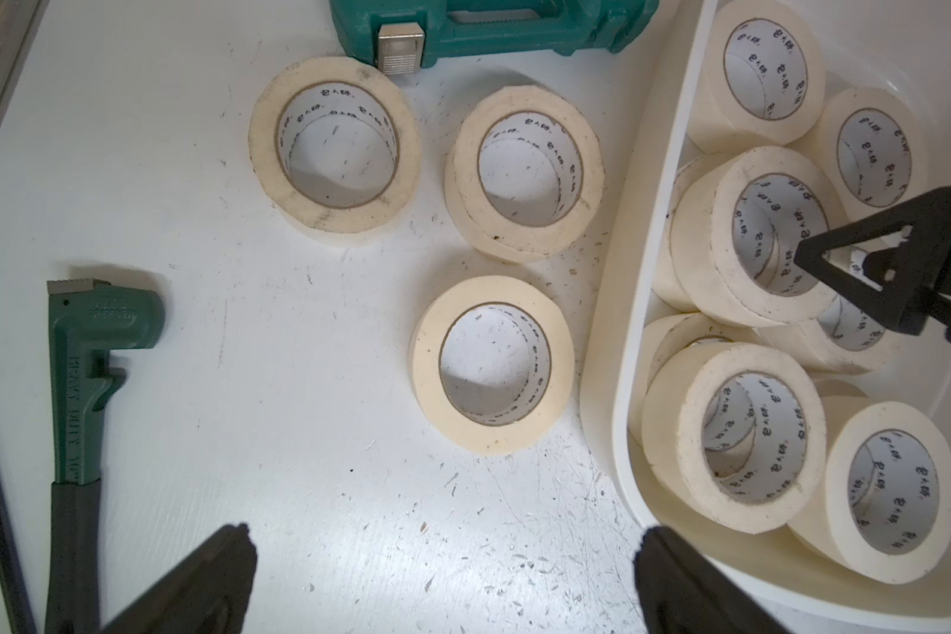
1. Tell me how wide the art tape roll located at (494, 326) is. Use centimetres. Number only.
11.6
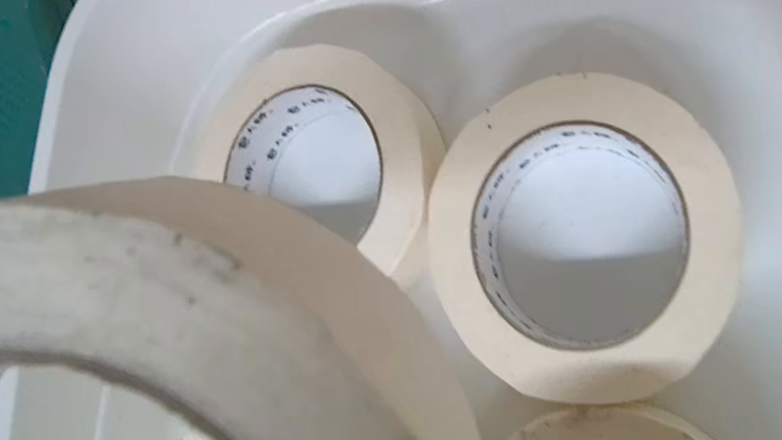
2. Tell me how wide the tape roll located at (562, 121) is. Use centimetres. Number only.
11.3
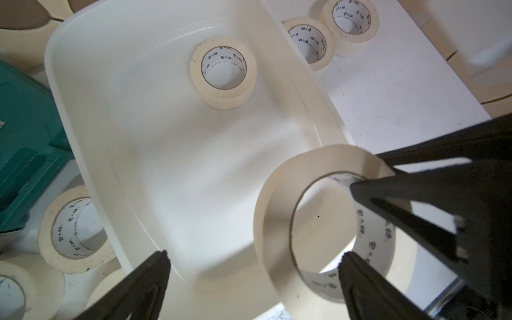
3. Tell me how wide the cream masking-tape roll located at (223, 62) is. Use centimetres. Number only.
11.4
